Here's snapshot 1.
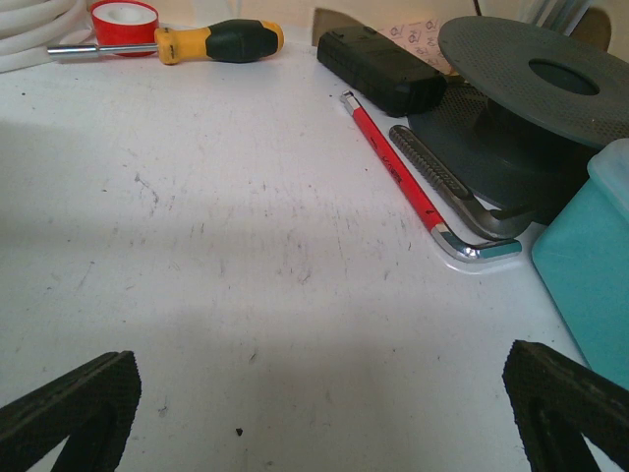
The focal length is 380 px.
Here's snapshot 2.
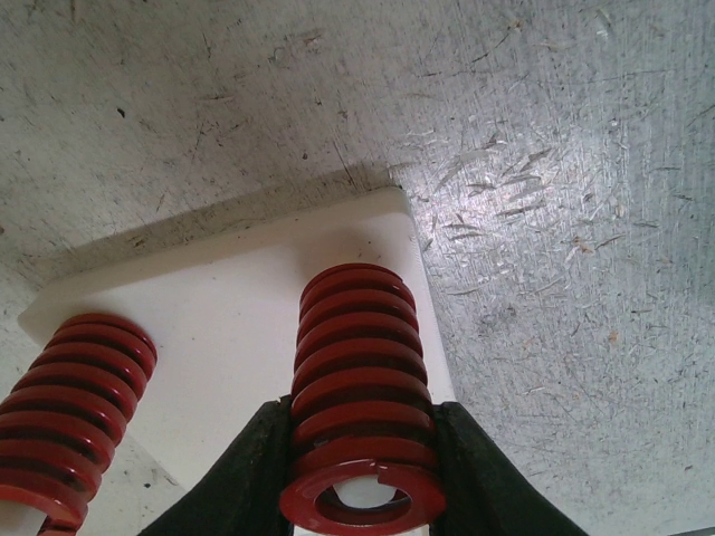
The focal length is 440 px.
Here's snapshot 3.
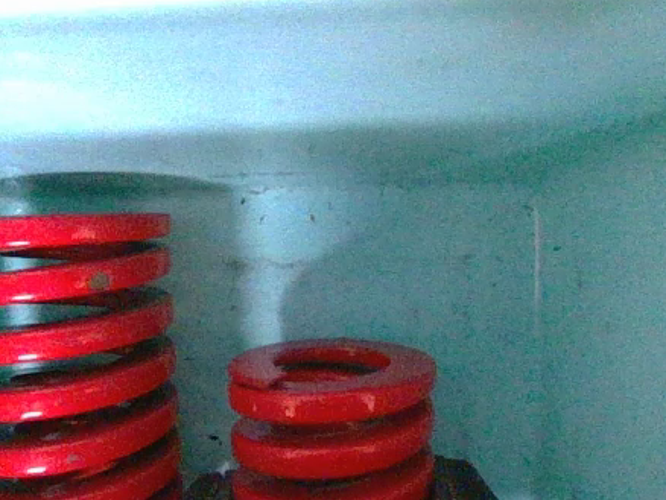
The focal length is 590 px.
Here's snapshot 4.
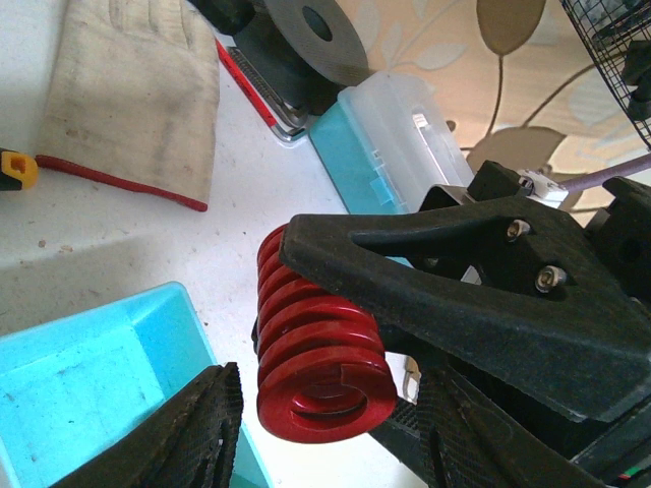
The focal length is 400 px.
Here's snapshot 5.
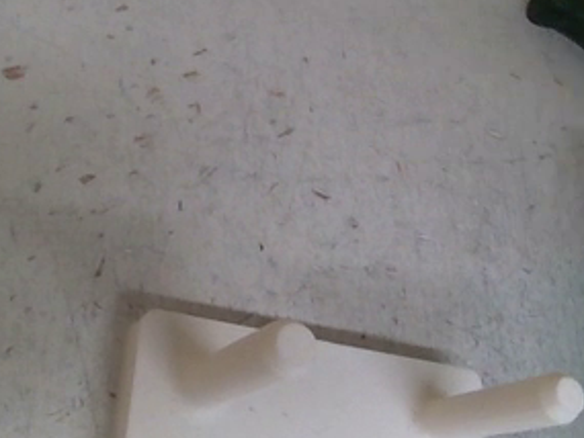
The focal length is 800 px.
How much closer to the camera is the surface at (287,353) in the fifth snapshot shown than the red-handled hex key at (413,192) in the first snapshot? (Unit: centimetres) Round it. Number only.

8

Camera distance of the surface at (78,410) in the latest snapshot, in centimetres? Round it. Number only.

22

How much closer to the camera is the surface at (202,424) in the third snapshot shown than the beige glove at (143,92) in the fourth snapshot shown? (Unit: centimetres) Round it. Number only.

24

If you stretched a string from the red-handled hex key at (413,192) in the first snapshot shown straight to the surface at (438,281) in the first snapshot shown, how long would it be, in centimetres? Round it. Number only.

7

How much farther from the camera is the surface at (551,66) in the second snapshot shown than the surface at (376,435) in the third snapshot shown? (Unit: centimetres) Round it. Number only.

3

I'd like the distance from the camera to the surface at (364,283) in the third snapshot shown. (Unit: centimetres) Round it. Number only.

10

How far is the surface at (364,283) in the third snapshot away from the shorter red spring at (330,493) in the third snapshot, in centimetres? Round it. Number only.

4

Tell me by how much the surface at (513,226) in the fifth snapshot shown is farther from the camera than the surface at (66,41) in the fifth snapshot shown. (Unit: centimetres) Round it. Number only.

6

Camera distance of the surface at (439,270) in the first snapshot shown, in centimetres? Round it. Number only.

22

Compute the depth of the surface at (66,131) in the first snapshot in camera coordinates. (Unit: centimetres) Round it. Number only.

24

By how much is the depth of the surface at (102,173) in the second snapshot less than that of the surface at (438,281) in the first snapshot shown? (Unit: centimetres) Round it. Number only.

10

